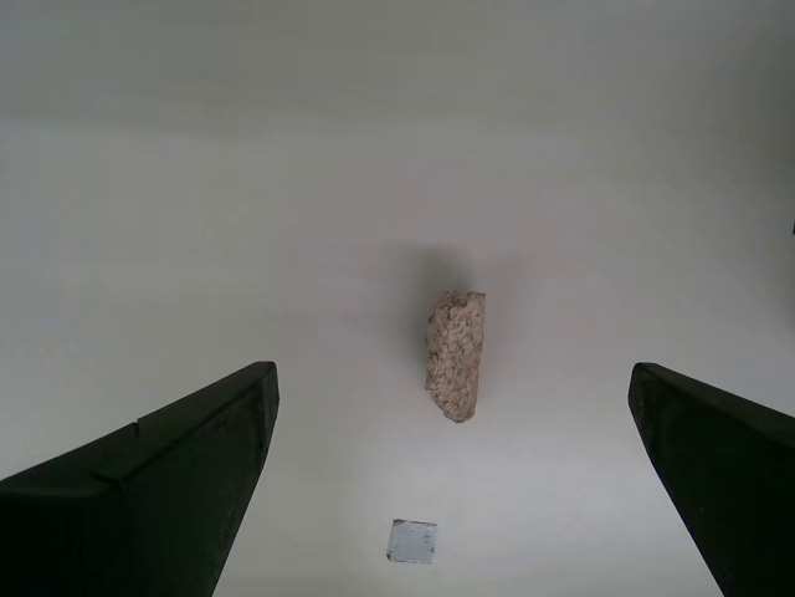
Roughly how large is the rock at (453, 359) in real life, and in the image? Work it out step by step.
True size ~ 6.1 cm
Endpoints: (450, 418), (457, 291)
Size in the image = sqrt((457 - 450)**2 + (418 - 291)**2) = 127 px
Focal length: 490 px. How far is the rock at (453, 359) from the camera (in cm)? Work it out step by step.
Distance from the camera = focal length * true size / size in the image = 490 * 6.1 / 127 = 23.5 cm
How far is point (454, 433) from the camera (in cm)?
26.4
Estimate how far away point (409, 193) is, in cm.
24.4
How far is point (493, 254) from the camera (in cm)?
25.1
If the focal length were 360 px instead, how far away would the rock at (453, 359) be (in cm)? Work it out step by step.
Distance from the camera = focal length * true size / size in the image = 360 * 6.1 / 127 = 17.3 cm
